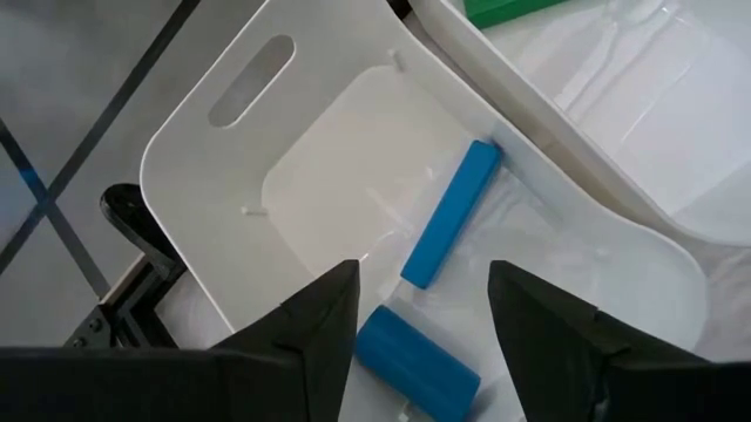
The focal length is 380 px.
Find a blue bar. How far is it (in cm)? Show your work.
Position in the image: (452, 213)
Opposite edges: (414, 283), (491, 144)
Apparent span = √((491 - 414)² + (283 - 144)²) = 159 px
Real span ≈ 7.9 cm
Depth = focal length · real span / apparent span = 380 · 7.9 / 159 = 18.9 cm
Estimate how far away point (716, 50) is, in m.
0.175
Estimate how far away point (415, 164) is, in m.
0.217
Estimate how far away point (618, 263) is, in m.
0.183
